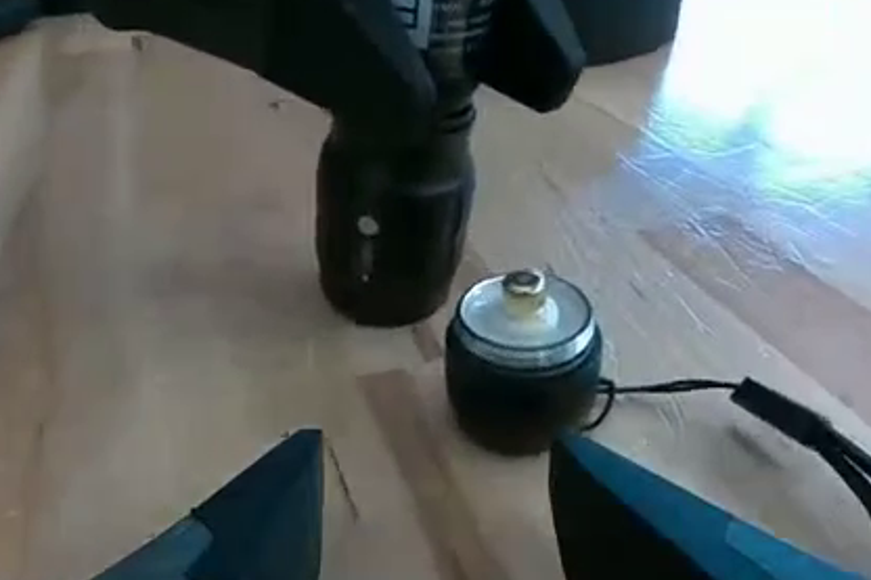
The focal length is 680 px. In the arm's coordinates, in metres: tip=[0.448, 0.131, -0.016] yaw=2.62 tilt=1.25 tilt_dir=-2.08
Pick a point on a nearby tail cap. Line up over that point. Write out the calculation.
Nearby tail cap: pixel (524, 361)
Going straight down, the gripper lands at: (453, 505)
Error right in the picture ≈ 0.013 m
Error up in the picture ≈ 0.016 m
Picture right, in the arm's axes = (cos(yaw), sin(yaw)) = (cos(2.62), sin(2.62)) = (-0.867, 0.498)
Picture up, in the arm's axes = (-sin(yaw), cos(yaw)) = (-0.498, -0.867)
Move = error right × picture right + error up × picture up = 0.013 × (-0.867, 0.498) + 0.016 × (-0.498, -0.867) = (-0.019, -0.007) m
Target = tip + move = (0.448, 0.131) + (-0.019, -0.007) = (0.429, 0.124) m
Distance to move = √((-0.019)² + (-0.007)²) = 0.02025 m
Already lined up (within 0.02 m)? 0.02025 ≥ 0.02, so no
